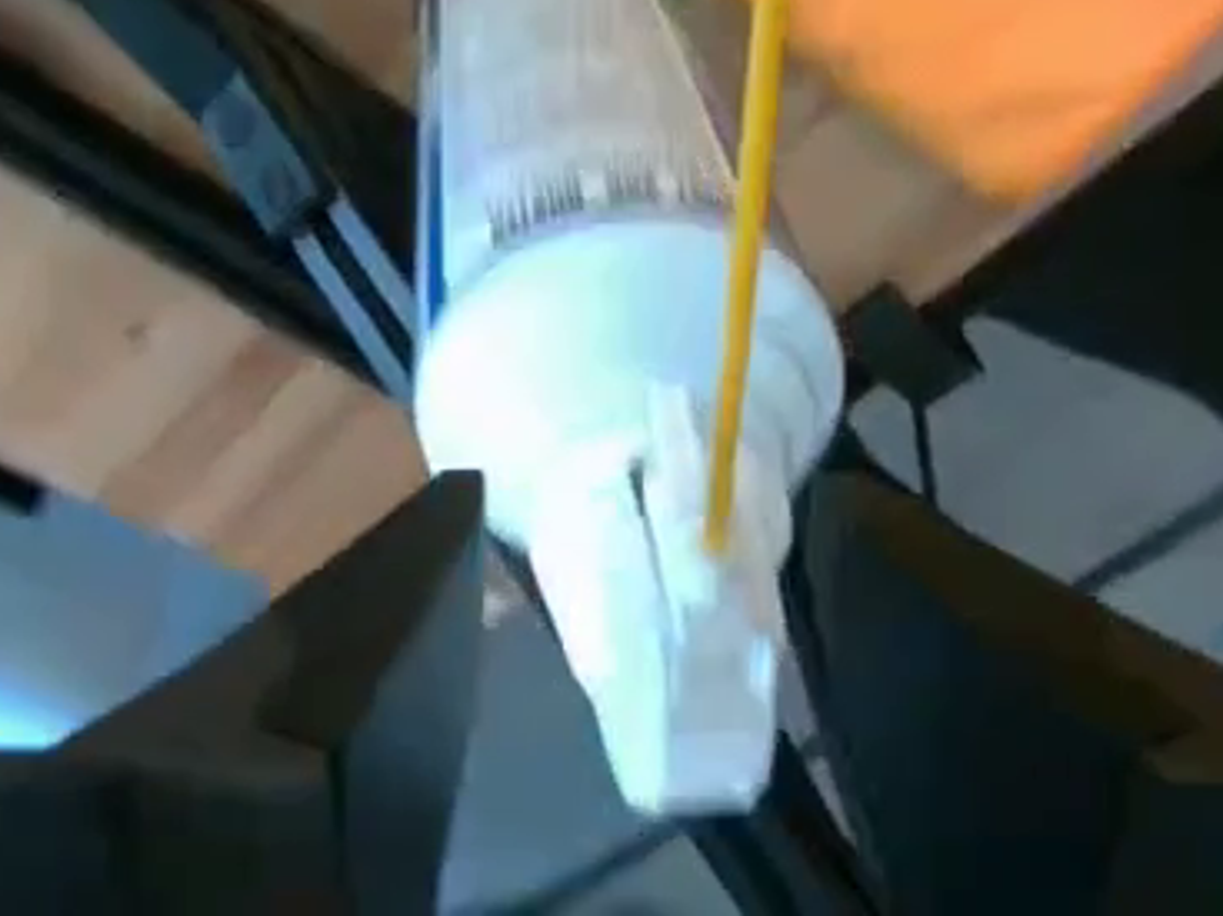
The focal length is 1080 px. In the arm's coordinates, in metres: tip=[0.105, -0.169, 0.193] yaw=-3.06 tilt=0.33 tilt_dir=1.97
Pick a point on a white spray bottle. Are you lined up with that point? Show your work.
White spray bottle: pixel (604, 351)
Going straight down, the gripper lands at: (533, 45)
Gap right in the picture ≈ 0.003 m
Gap up in the picture ≈ -0.014 m
Picture right, in the arm's axes = (cos(yaw), sin(yaw)) = (cos(-3.06), sin(-3.06)) = (-0.997, -0.082)
Picture up, in the arm's axes = (-sin(yaw), cos(yaw)) = (0.082, -0.997)
Move = gap right × picture right + gap up × picture up = 0.003 × (-0.997, -0.082) + (-0.014) × (0.082, -0.997) = (-0.004, 0.014) m
Target = tip + move = (0.105, -0.169) + (-0.004, 0.014) = (0.101, -0.155) m
Distance to move = √((-0.004)² + 0.014²) = 0.015 m
Lined up (within 0.02 m)? 0.015 < 0.02, so yes
